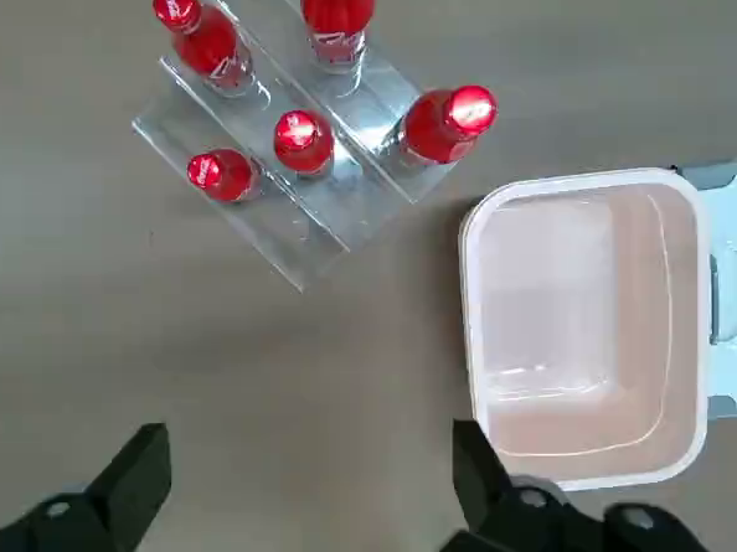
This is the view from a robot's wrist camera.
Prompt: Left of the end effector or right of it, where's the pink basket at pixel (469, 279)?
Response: Compared with the jaws, the pink basket at pixel (469, 279) is off to the right.

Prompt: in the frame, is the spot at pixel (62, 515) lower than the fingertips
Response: Yes.

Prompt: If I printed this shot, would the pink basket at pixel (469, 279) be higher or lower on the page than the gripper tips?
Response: The pink basket at pixel (469, 279) is higher in the shot.

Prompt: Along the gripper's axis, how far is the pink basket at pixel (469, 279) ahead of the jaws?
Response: In the gripper's forward direction, the gap from the tips to the pink basket at pixel (469, 279) measures 31.7cm.

